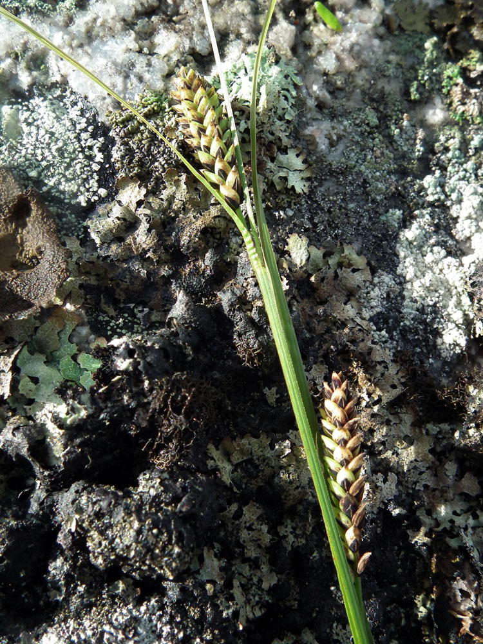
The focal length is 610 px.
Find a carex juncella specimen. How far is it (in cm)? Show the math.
Pixel: (344, 466)
Endpoints: (334, 371), (357, 572)
Size in the image = √((357 − 334)² + (572 − 371)²) = 202 px
Real size ≈ 1.8 cm
Distance = focal length × real size / size in the image = 610 × 1.8 / 202 = 5.4 cm
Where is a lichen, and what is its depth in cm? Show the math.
Pixel: (272, 116)
Endpoints: (253, 53), (298, 192)
Size in the image = √((298 − 253)² + (192 − 53)²) = 146 px
Real size ≈ 1.7 cm
Distance = focal length × real size / size in the image = 610 × 1.7 / 146 = 7.1 cm
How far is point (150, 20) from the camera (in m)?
0.075
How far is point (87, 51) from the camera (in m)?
0.073
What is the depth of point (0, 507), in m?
0.058
